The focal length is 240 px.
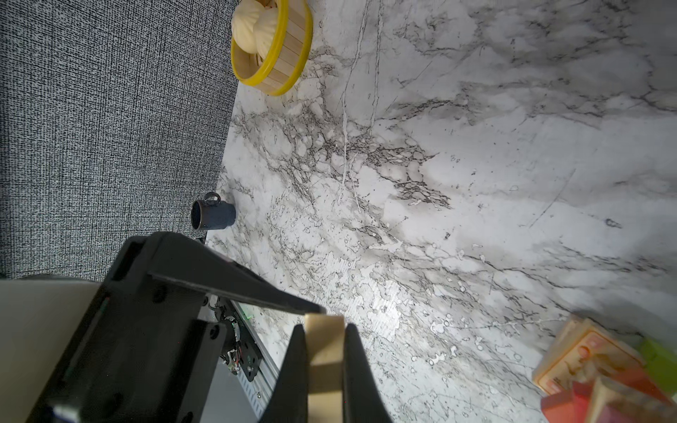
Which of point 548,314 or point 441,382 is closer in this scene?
point 548,314

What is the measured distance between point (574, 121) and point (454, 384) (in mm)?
253

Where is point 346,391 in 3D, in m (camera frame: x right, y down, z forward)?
(0.005, 0.049, 0.066)

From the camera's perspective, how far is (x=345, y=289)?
1.124 ft

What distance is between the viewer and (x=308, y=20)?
1.290 ft

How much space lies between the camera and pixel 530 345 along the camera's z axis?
206mm

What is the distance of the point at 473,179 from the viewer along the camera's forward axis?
0.238m

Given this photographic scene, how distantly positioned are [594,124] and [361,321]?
29.9 centimetres

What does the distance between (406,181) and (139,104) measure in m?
0.598

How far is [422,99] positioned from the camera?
0.274 m

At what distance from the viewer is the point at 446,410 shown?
0.250 meters

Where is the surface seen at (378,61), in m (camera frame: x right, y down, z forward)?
(0.066, -0.177, 0.315)

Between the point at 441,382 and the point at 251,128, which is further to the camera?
the point at 251,128

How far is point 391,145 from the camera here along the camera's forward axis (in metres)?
0.299

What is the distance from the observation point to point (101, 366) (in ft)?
0.301

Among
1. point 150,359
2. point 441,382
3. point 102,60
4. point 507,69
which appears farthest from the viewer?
point 102,60

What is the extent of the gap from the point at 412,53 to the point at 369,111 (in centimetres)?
7.9

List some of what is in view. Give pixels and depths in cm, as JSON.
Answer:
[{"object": "wood block", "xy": [324, 351], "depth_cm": 7.8}]
